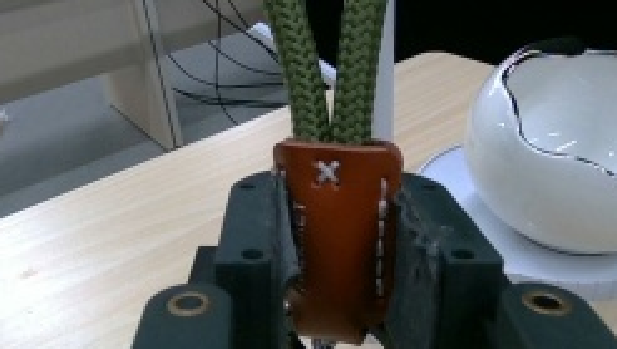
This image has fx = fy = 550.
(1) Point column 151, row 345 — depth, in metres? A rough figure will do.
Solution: Somewhere near 0.06 metres.
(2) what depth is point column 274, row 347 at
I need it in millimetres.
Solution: Around 75 millimetres.
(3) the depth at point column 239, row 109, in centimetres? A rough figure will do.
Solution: 219 centimetres or so.
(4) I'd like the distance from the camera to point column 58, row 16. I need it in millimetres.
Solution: Roughly 1516 millimetres.
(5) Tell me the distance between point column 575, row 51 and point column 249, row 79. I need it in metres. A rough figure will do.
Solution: Just about 2.06 metres.
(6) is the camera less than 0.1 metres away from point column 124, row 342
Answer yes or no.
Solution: no
